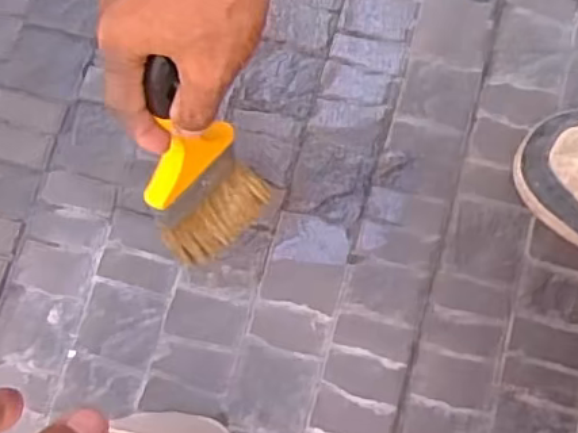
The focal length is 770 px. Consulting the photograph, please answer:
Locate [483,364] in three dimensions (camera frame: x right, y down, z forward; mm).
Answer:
(141, 107, 558)

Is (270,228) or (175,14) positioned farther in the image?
(270,228)

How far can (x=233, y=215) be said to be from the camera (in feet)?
1.901

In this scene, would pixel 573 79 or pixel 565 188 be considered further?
pixel 573 79

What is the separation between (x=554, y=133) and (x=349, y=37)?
0.178m

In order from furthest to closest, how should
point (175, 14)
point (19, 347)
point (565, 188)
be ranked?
point (19, 347) → point (565, 188) → point (175, 14)

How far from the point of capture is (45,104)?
623 mm

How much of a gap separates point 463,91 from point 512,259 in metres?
0.137

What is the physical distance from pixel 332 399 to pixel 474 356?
10.7cm

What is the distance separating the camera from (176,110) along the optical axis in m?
0.405

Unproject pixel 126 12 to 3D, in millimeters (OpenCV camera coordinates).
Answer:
(-76, -96, 364)

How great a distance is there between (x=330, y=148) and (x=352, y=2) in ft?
0.413

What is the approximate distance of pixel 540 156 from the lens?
0.545 meters

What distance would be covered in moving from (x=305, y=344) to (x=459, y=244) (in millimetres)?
137

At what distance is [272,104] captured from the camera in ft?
2.001

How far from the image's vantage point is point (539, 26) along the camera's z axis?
608 mm

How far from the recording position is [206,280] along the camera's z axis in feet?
1.917

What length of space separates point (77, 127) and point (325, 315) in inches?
9.67

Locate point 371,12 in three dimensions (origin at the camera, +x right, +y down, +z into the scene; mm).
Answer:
(67, -166, 619)

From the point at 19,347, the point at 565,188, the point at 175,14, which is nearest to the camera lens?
the point at 175,14

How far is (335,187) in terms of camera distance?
59.2 centimetres

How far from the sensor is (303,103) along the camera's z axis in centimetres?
60.7

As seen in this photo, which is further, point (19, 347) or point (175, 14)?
point (19, 347)
